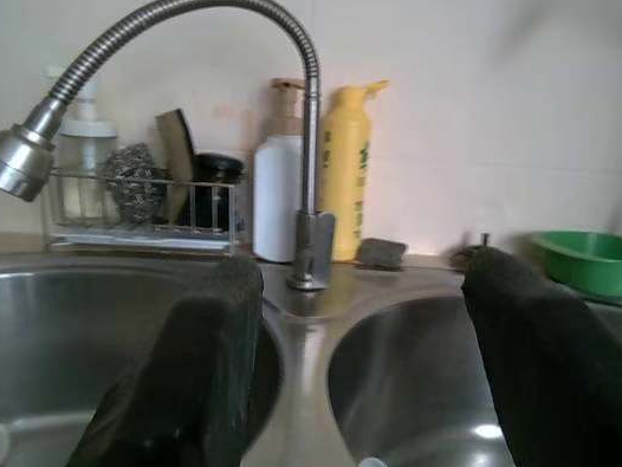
- Let me check the distance from the spot at (86, 227) to the spot at (33, 155). Give it in cm. Round it.
- 20cm
- The spot at (442, 60) or the spot at (33, 155): which one is farther away from the camera?
- the spot at (442, 60)
- Along the viewing direction, how far away is the spot at (86, 227) (cm)? Round it.
- 49cm
- Which of the spot at (90, 115) or the spot at (221, 296) is the shorter distance from the camera?
- the spot at (221, 296)
- Under 87cm from the camera, the spot at (69, 413)? Answer yes or no.
- yes
- How far is the spot at (403, 446) from me, looking through this camera (cm)? Round it.
- 42cm
- What is the true 3D distance from the spot at (442, 60) to the spot at (69, 413) (cm)? Round it.
- 52cm
